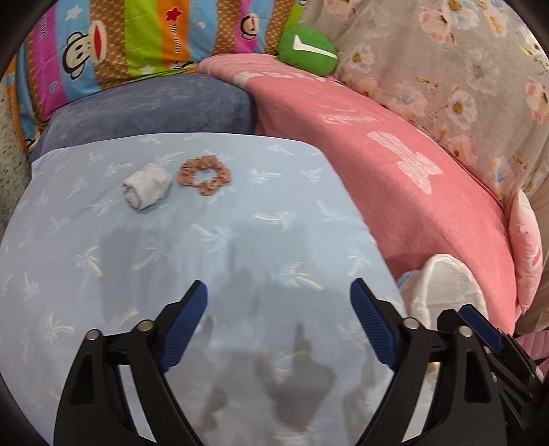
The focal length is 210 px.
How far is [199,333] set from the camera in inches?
6.55

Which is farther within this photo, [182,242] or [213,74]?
[213,74]

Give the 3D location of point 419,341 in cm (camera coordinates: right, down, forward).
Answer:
(5.2, 4.3, 5.6)

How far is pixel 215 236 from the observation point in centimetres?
23.8

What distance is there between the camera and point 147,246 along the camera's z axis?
204 millimetres

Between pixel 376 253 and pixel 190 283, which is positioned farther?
pixel 376 253

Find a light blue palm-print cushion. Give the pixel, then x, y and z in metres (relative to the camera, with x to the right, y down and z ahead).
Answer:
(240, 222), at (-0.048, -0.002, 0.259)

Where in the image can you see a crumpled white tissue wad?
[146,186]

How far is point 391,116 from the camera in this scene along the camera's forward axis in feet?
2.449

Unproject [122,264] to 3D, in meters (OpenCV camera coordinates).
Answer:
(-0.172, 0.044, 0.181)

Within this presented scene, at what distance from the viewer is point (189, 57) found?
0.640 m

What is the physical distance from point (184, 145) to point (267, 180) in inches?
6.59

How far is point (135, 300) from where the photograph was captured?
0.165 m

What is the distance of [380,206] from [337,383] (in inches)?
14.43

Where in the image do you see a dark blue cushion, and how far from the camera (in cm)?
(154, 106), 44.4 cm

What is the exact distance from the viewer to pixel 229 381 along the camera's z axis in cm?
14.5

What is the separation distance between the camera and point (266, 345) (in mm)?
176

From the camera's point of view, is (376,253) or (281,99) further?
(281,99)

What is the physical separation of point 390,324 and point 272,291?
15.5cm

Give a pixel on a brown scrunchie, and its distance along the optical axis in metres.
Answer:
(205,173), 0.297 metres

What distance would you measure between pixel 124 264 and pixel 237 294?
13.2 centimetres
